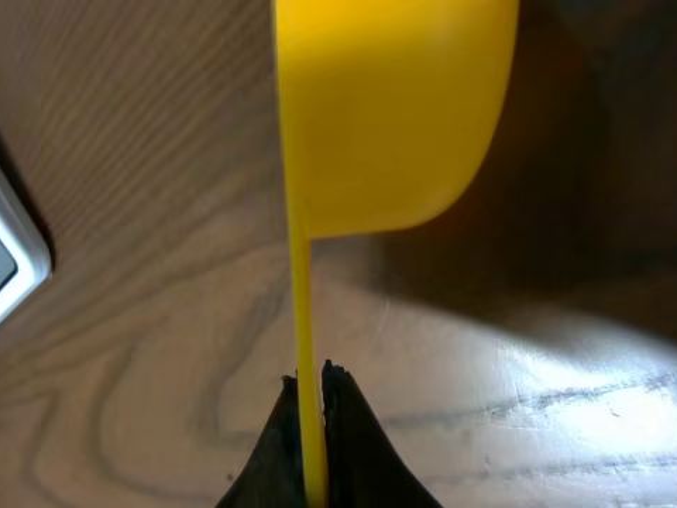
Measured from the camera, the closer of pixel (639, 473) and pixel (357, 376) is pixel (639, 473).
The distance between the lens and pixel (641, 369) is 4.0 inches.
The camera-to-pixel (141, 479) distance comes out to 8.3 inches.
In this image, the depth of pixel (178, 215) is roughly 6.0 inches.
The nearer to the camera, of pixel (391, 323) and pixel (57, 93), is pixel (391, 323).
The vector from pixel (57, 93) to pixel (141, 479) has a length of 6.9 inches.
